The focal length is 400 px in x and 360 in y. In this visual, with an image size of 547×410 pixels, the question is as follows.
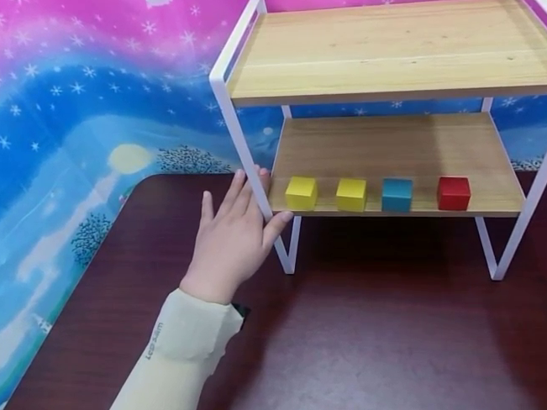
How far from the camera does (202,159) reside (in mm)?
732

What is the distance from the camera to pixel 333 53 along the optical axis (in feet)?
1.186

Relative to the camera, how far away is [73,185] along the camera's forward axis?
2.049ft

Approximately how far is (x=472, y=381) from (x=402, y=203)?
24.3 cm

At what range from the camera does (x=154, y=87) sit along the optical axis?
1.887 ft

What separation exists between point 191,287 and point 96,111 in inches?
16.57

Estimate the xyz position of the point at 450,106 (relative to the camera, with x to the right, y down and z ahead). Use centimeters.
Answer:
(24.9, -15.5, 53.1)

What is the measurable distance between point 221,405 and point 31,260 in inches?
12.47

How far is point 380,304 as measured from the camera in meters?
0.527

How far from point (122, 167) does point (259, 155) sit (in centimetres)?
26.5

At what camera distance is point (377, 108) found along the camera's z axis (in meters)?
0.562

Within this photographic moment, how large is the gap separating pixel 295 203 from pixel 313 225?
0.604 ft

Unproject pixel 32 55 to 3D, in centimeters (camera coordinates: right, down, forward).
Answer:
(-32.9, -22.8, 55.0)

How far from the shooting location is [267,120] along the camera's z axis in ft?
2.070

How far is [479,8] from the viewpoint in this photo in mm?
387

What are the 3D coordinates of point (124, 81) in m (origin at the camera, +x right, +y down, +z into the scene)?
(-0.221, -0.206, 0.592)

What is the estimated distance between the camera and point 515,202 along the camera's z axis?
0.416m

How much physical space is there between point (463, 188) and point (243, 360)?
35.1 cm
